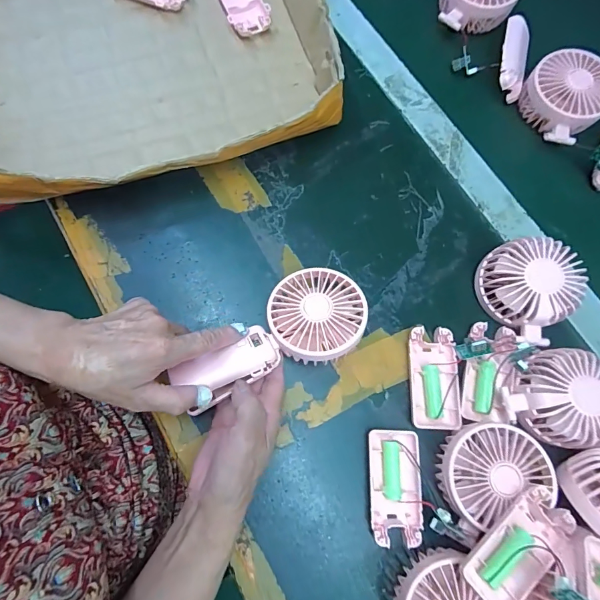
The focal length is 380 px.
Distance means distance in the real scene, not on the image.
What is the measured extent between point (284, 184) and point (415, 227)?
0.150 metres

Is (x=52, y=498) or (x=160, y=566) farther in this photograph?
(x=160, y=566)

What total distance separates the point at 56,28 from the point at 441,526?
2.270ft

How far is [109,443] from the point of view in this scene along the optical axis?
1.094 feet

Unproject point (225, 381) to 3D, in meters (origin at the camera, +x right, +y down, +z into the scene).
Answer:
(-0.064, 0.069, 0.313)

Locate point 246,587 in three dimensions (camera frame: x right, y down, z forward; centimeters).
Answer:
(-4.7, 24.5, 31.7)

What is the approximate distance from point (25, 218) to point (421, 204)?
3.938ft

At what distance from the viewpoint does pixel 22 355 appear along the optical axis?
25.4 centimetres

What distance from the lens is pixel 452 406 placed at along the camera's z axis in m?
0.370

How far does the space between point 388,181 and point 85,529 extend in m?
0.427

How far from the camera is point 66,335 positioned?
0.872ft

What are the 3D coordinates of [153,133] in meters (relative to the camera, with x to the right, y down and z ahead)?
(-0.167, -0.186, 0.419)

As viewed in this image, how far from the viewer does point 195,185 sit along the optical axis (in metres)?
0.417

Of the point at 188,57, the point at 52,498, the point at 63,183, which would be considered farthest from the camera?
the point at 188,57

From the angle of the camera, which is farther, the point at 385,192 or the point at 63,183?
the point at 385,192

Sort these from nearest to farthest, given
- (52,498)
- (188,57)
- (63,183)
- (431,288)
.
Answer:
(52,498), (63,183), (431,288), (188,57)

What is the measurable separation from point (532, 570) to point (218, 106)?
1.706ft

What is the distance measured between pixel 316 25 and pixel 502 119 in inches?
9.74

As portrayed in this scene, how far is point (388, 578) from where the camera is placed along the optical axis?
0.334 meters

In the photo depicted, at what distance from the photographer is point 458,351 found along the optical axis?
1.244 ft

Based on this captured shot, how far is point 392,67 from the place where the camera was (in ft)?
1.576

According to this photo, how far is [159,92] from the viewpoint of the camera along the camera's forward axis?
0.436 m

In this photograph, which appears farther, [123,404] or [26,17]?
[26,17]
